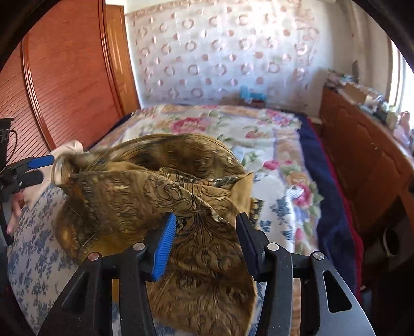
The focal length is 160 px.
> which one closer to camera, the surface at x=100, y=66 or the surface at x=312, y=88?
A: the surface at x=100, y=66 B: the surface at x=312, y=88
A
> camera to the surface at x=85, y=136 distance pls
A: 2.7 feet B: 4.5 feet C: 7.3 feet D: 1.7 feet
A
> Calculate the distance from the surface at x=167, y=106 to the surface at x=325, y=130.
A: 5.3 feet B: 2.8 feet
A
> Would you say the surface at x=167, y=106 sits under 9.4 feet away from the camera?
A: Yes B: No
A
